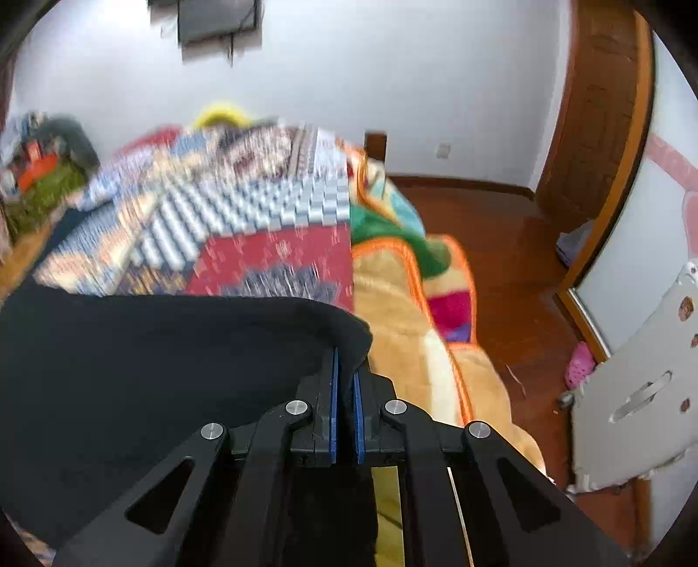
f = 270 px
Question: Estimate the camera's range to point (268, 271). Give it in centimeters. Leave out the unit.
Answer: 25.3

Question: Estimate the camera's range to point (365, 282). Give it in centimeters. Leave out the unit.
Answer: 24.4

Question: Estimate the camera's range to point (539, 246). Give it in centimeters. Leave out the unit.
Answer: 120.2

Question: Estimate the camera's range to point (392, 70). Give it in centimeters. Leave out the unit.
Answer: 101.4

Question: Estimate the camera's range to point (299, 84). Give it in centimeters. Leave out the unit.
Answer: 102.5

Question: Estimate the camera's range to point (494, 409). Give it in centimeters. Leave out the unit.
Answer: 17.5

